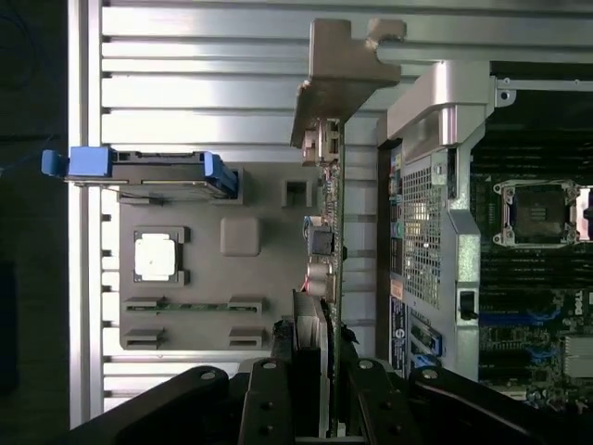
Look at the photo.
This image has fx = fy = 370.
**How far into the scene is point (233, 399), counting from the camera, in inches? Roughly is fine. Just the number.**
4

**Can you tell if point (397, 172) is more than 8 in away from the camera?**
Yes

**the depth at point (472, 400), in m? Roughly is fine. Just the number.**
0.09

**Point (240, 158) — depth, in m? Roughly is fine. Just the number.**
0.41

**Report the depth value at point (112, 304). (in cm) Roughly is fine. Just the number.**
41

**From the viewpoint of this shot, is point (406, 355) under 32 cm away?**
No

